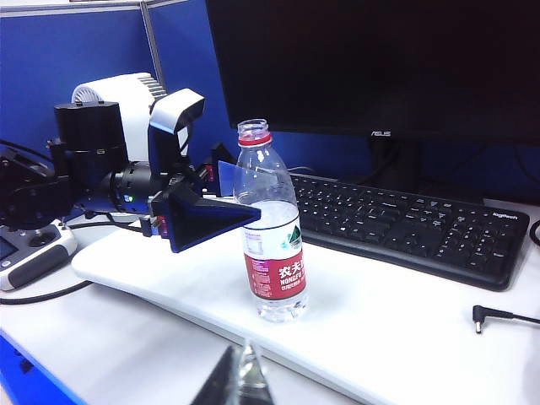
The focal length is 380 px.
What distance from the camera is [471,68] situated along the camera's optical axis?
0.47 metres

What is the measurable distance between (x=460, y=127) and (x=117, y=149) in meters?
0.42

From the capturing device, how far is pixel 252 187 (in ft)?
1.16

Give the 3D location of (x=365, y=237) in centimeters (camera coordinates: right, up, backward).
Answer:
(12.8, -5.1, -53.8)

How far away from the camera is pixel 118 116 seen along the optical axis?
0.39m

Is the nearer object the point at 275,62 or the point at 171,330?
the point at 171,330

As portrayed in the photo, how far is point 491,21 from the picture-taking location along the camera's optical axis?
0.43 meters

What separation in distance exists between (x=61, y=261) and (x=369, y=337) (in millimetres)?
578

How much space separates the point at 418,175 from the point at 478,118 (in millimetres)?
163

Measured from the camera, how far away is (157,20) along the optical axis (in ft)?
3.17

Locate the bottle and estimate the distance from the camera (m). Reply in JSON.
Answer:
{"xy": [272, 245], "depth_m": 0.378}

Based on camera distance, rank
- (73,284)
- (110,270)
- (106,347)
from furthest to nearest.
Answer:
1. (73,284)
2. (110,270)
3. (106,347)

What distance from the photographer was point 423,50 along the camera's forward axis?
1.596ft

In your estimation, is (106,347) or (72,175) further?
(106,347)

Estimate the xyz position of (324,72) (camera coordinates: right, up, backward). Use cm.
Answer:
(7.5, 19.4, -58.0)

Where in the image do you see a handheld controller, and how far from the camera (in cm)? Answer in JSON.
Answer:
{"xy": [29, 253], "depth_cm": 67.0}

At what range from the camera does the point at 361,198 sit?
0.62 m

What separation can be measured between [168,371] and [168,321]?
8.5cm

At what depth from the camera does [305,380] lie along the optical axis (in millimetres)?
403
